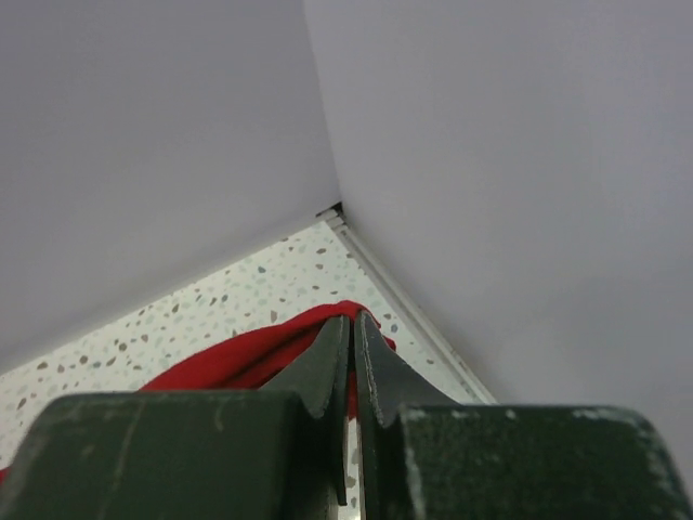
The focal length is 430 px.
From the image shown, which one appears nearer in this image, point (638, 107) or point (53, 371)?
point (638, 107)

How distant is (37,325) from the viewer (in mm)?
774

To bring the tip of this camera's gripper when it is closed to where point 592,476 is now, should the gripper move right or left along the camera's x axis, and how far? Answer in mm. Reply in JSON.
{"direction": "right", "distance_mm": 18}

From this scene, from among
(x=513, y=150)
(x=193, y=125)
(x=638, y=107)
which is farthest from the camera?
(x=193, y=125)

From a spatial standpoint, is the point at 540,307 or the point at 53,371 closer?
the point at 540,307

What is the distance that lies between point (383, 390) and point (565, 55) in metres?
0.296

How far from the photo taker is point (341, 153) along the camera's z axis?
2.634 feet

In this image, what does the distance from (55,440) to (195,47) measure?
0.702m

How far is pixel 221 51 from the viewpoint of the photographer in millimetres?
633

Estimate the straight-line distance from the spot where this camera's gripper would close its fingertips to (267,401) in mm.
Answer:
116

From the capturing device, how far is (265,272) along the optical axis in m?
0.838

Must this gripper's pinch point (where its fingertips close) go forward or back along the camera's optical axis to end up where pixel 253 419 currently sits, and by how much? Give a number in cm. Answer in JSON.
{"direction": "back", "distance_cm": 11.7}

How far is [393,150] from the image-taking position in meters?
0.605

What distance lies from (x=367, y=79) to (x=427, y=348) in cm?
41.6

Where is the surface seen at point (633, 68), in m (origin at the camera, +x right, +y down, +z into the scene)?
(0.165, -0.117, 0.249)

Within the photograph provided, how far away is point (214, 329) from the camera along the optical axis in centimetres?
76.5

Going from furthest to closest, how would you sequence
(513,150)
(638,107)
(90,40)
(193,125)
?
(193,125), (90,40), (513,150), (638,107)

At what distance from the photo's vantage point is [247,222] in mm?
863

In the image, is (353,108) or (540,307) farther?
(353,108)

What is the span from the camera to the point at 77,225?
2.275 feet

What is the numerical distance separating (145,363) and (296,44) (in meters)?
0.595

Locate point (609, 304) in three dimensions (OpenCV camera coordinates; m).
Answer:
(0.219, 0.033, 0.365)

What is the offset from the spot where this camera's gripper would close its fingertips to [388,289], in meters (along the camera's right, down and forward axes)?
(0.062, 0.025, 0.639)

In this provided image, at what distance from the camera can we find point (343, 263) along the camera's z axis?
0.828 m

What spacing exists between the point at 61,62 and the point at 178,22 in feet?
0.523

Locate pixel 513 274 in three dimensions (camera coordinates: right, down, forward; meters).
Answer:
(0.177, 0.009, 0.475)

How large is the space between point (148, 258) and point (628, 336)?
76.8 cm
